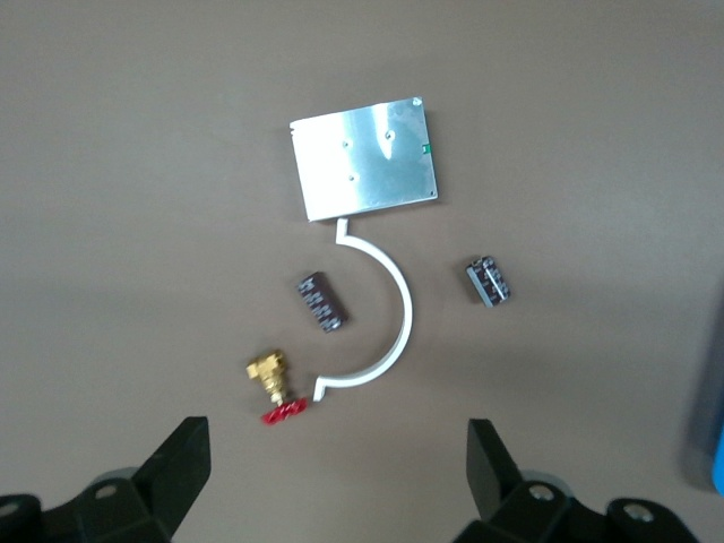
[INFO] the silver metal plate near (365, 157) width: 13.0 centimetres
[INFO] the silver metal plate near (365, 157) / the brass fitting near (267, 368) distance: 24.6 centimetres
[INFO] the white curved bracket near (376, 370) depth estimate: 47.0 centimetres
